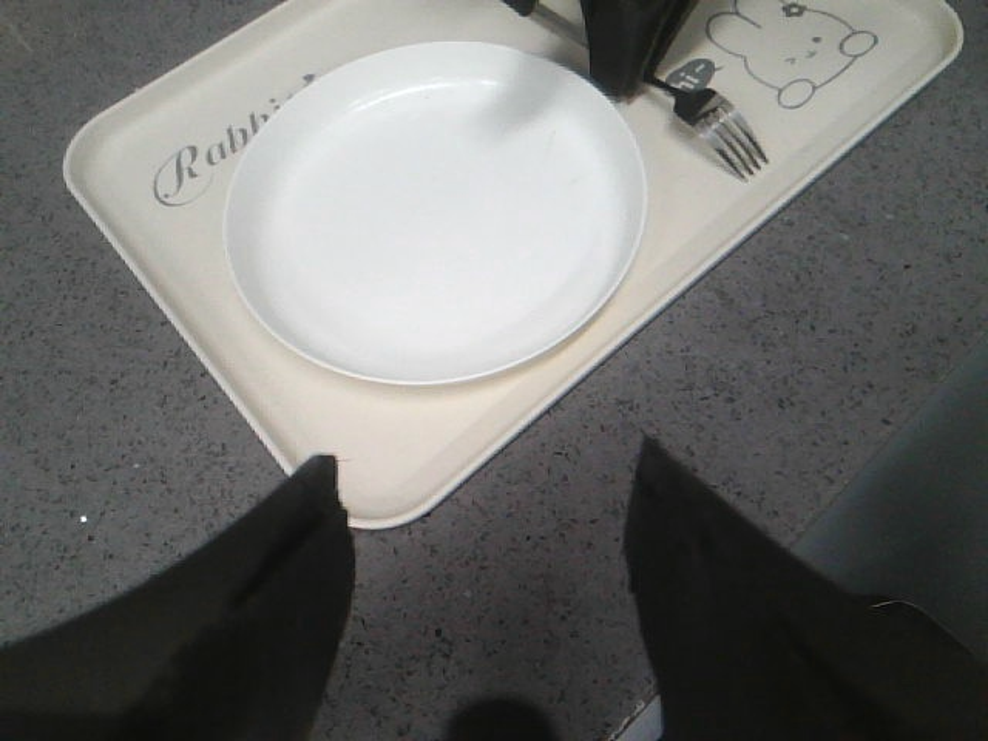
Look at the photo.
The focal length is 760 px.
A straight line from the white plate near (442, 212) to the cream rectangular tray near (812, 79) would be 19.0 centimeters long.
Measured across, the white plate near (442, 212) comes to 18.2 centimeters.
